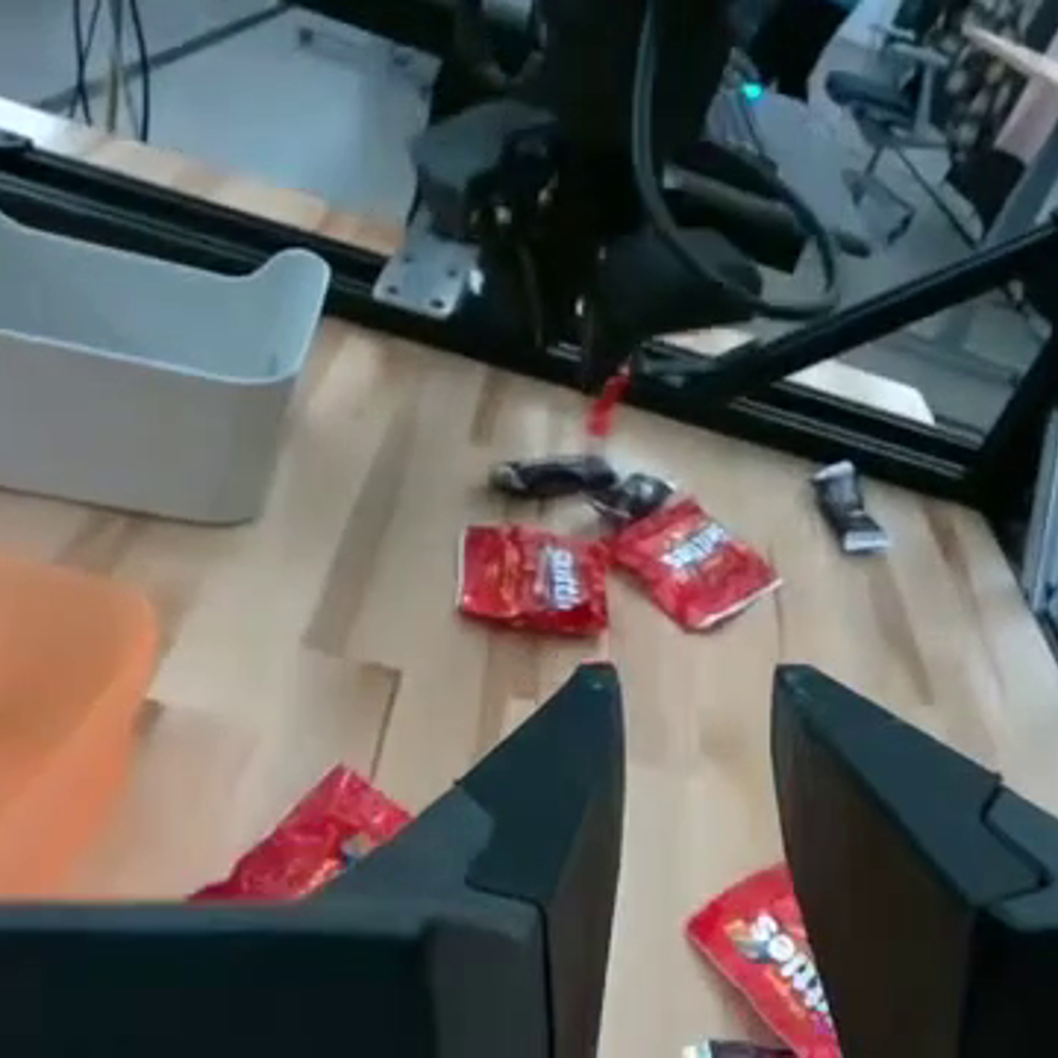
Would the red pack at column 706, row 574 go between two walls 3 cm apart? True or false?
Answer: false
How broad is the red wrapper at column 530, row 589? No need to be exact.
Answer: Best guess: 7 cm.
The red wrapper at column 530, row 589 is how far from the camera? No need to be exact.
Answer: Depth: 44 cm.
